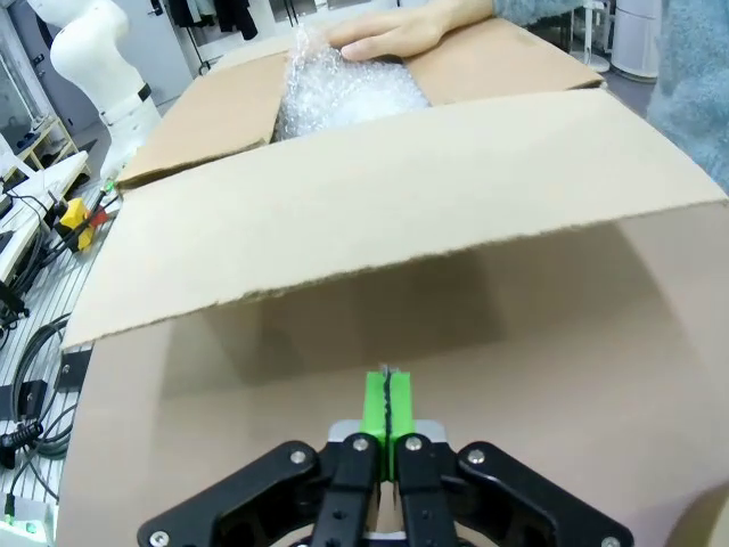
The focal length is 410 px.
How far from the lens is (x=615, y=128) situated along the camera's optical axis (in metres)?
0.19

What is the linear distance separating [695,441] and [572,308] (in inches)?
4.69

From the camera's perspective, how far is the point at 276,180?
0.681 feet

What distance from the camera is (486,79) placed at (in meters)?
0.27

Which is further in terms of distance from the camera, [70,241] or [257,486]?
[70,241]

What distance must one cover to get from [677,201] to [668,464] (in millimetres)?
139

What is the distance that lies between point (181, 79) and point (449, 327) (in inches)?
168.25

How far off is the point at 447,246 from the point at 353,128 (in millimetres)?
115

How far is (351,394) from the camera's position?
9.14 inches

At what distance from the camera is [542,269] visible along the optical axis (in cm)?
26.2

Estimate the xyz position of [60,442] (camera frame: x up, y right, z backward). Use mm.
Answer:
(-208, -394, -391)

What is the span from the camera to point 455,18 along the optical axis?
355 millimetres

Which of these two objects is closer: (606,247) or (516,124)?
(516,124)

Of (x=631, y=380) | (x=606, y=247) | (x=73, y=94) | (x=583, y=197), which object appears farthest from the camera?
(x=73, y=94)

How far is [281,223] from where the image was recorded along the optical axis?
182 mm

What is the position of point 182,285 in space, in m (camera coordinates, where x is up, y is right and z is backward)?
(-0.001, -0.081, -0.169)

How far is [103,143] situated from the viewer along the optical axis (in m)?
3.40

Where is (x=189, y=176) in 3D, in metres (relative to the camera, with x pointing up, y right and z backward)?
(0.068, -0.112, -0.238)

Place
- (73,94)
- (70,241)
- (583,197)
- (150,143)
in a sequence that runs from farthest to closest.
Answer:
1. (73,94)
2. (70,241)
3. (150,143)
4. (583,197)

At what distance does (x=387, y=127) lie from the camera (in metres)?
0.22

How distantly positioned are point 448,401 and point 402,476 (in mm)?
134

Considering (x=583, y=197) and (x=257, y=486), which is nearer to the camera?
(x=257, y=486)

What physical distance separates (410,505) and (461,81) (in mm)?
300
